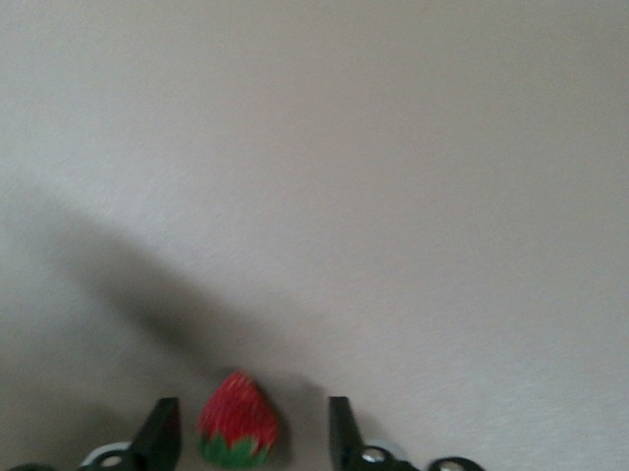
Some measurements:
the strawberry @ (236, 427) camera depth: 0.16 m
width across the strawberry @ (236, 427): 0.03 m
